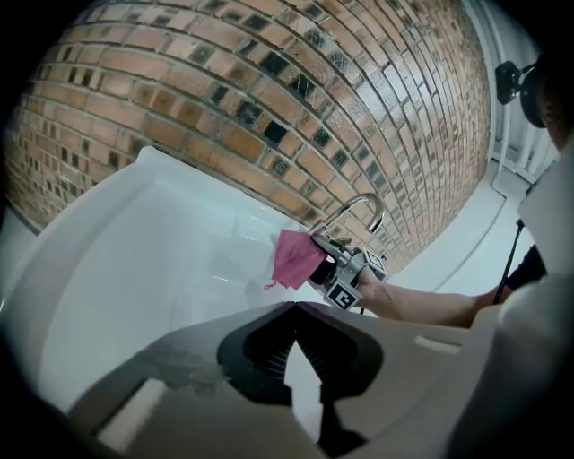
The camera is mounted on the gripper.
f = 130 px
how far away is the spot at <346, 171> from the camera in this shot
That's 36.3 cm.
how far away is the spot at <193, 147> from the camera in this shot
That's 24.3 cm.
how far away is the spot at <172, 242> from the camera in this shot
That's 21.4 cm.
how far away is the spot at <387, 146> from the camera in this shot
That's 33.1 cm.
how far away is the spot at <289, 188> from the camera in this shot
That's 36.5 cm.
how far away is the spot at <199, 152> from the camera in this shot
That's 25.4 cm.
